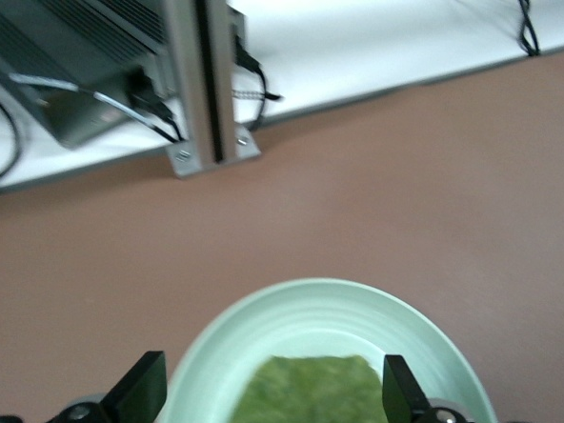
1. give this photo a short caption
robot gripper over a pale green dish
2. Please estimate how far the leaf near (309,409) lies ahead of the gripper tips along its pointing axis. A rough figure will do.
About 60 mm along the axis.
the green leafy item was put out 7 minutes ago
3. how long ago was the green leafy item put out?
7 minutes ago
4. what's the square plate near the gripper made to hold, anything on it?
the plate is round, and there's something green and leafy on it
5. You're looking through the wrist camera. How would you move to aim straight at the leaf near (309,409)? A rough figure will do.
Move 17 mm to the right and 53 mm down.
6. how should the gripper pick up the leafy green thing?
pinch it gently so it doesn't tear or get crushed
